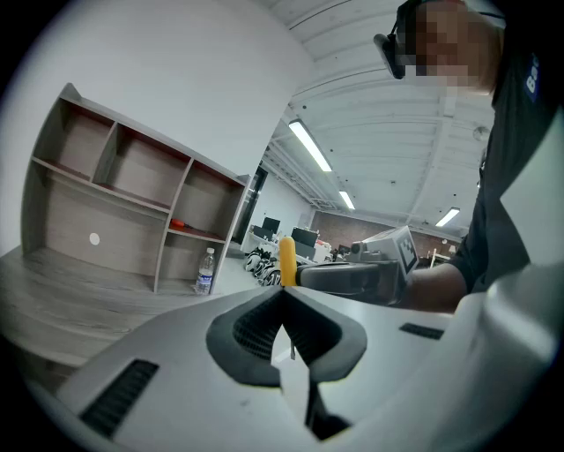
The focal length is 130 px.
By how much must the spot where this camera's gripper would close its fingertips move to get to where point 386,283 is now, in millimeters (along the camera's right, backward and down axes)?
(119, -22, 18)

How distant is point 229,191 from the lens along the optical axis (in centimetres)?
63.6

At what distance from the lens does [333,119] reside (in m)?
1.66

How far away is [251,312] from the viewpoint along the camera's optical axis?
0.07 metres

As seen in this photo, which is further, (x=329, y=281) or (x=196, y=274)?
(x=196, y=274)

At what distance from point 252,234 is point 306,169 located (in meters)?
2.38

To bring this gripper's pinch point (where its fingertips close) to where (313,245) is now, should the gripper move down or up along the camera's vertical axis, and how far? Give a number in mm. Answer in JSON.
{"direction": "down", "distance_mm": 360}

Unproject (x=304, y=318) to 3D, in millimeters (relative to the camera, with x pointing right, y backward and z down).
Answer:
(15, -77, 62)

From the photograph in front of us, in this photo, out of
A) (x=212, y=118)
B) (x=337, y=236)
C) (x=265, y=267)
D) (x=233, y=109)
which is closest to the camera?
(x=212, y=118)

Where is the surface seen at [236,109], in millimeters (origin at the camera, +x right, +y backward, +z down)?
(-238, -543, -599)

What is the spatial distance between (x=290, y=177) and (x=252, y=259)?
2.79 meters

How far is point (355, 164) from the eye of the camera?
2.47 meters

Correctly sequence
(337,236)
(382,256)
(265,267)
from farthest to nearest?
(337,236), (265,267), (382,256)

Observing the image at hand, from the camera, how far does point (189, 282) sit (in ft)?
1.81

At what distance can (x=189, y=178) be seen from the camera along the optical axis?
487 millimetres

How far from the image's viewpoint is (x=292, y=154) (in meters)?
2.88

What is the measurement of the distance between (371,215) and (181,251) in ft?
17.66

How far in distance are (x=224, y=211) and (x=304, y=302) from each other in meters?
0.63

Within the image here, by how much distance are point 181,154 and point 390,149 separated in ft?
8.87

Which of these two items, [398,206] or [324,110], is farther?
[398,206]

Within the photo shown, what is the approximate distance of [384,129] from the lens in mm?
1391

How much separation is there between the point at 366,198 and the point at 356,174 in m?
1.24

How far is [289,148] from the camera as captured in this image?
270.6cm

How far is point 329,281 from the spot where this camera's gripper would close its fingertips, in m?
0.06

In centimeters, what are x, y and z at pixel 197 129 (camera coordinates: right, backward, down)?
(-37.1, -45.2, -42.2)

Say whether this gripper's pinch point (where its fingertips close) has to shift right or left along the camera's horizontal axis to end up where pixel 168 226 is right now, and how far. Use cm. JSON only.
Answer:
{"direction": "left", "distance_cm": 42.3}

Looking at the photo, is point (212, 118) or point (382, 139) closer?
point (212, 118)
